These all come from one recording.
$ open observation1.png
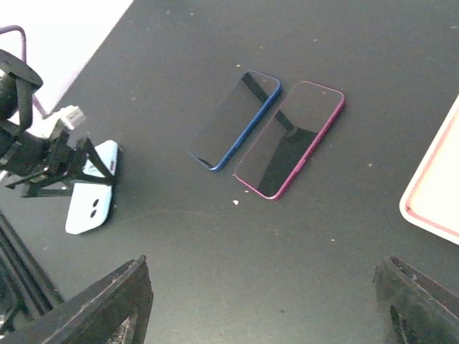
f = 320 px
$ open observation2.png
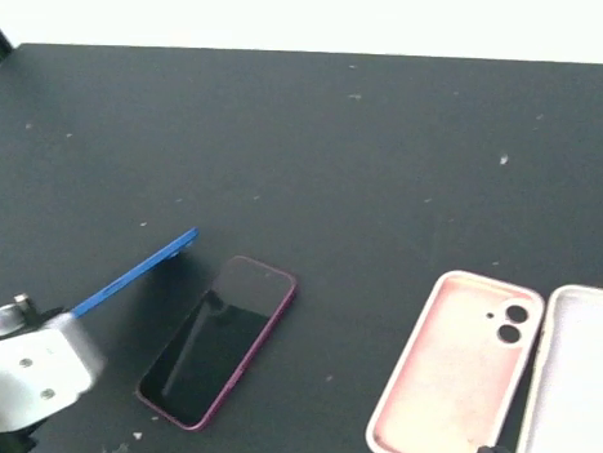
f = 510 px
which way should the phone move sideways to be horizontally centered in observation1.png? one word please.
Left.
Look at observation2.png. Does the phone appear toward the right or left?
Left.
